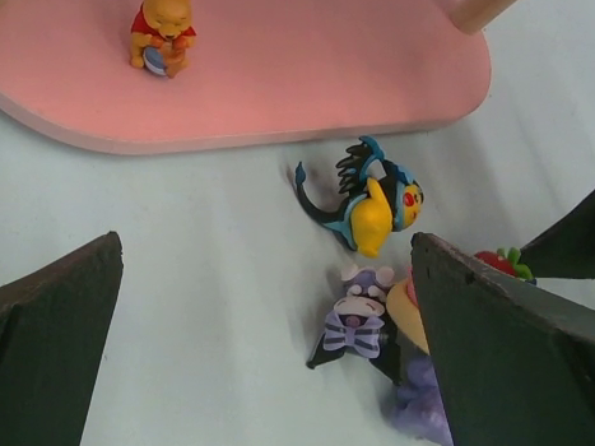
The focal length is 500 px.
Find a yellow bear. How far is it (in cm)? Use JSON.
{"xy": [161, 26], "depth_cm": 23.6}
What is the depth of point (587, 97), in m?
0.53
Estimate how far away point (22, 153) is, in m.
0.24
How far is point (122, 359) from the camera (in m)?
0.23
